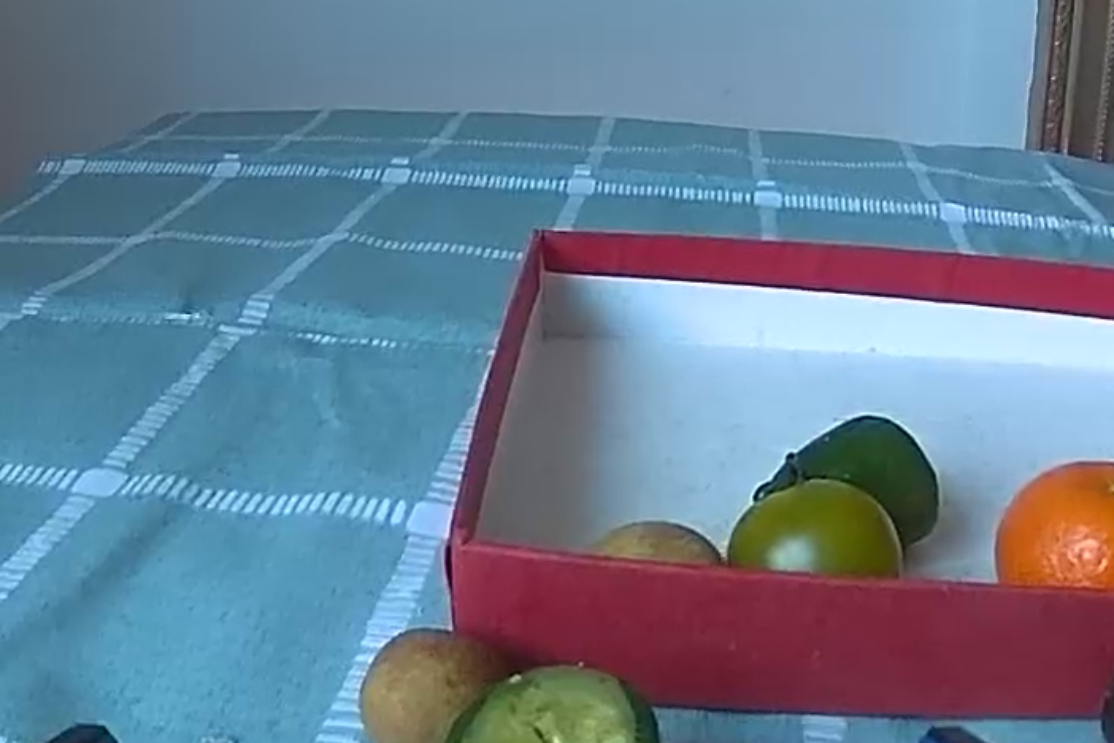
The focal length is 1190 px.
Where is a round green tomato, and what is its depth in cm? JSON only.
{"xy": [813, 527], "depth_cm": 22.0}
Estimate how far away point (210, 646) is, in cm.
23.7
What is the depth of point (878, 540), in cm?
22.1
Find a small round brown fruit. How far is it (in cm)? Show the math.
Pixel: (637, 542)
Opposite edges: (601, 537), (713, 545)
Size in pixels = √((713 − 601)² + (545 − 537)²) = 112 px
Physical size ≈ 2.2 cm
Distance = focal length × physical size ÷ size in pixels = 1190 × 2.2 ÷ 112 = 23.4 cm
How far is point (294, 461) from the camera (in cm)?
31.0
